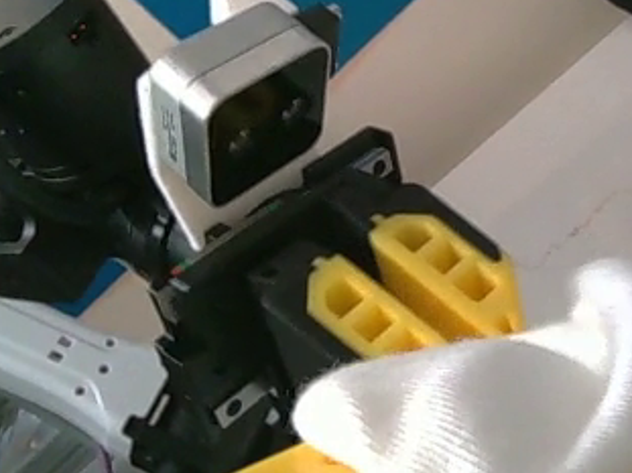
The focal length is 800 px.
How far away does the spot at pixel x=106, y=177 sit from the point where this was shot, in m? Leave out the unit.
0.282

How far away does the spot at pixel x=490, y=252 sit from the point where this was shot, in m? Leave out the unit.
0.231

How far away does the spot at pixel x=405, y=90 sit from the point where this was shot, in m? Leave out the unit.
0.782

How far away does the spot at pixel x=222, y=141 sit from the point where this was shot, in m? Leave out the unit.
0.208

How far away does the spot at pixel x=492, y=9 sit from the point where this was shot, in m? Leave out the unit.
0.753

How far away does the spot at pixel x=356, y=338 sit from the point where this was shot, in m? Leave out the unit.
0.210

